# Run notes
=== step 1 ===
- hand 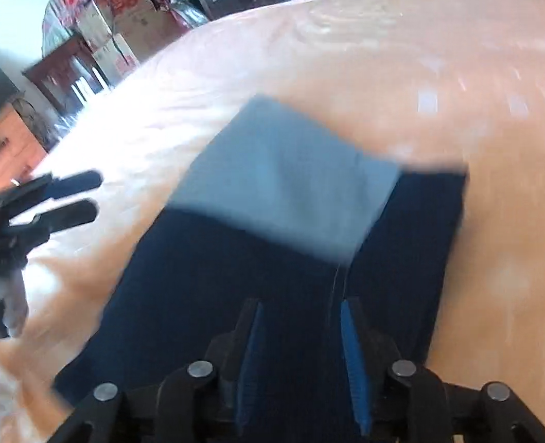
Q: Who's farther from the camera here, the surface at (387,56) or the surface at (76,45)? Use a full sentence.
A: Between the surface at (387,56) and the surface at (76,45), the greater distance from the camera belongs to the surface at (76,45).
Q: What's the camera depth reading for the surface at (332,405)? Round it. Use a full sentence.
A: Measured from the camera, the surface at (332,405) is 0.15 meters away.
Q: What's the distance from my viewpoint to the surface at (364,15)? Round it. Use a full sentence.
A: The distance between the lens and the surface at (364,15) is 0.63 meters.
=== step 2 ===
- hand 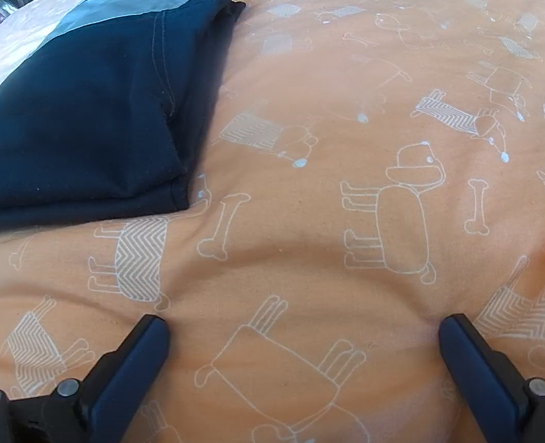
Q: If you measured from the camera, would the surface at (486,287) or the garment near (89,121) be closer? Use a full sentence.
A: Of the surface at (486,287) and the garment near (89,121), the one in front from the camera's view is the surface at (486,287).
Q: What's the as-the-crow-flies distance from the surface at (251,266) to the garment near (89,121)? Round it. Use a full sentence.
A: Taking depth into account, the surface at (251,266) and the garment near (89,121) are 0.12 meters apart.
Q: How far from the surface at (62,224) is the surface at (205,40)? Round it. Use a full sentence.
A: From the surface at (205,40) to the surface at (62,224) it is 0.15 meters.
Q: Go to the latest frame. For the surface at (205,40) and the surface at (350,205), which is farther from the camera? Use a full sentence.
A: Measured from the camera, the farther of the surface at (205,40) and the surface at (350,205) is the surface at (205,40).
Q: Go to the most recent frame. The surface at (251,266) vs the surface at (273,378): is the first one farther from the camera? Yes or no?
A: Yes.
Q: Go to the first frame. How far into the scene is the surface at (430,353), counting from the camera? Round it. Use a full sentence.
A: The z-distance from the camera to the surface at (430,353) is 0.16 meters.
